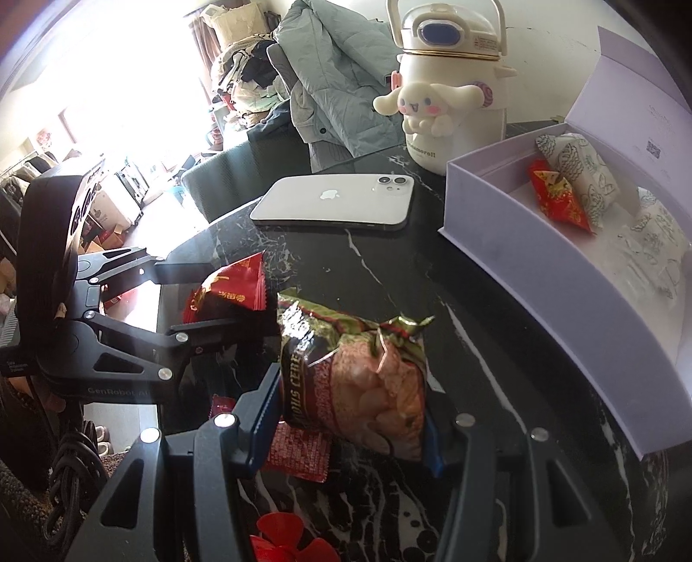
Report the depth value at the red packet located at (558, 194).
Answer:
14.7 cm
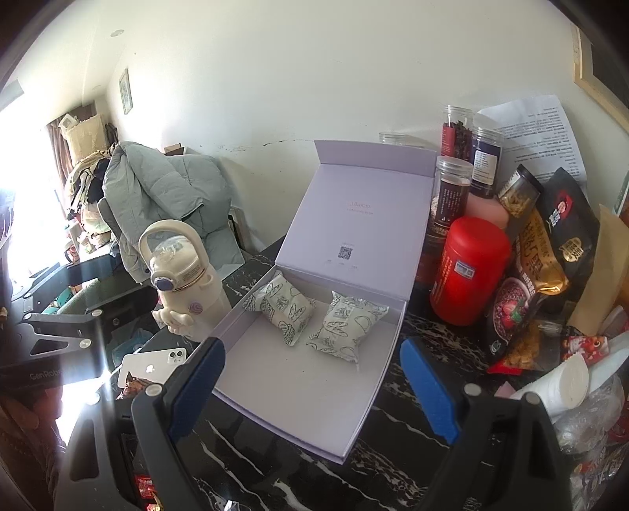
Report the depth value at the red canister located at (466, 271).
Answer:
27.8 cm
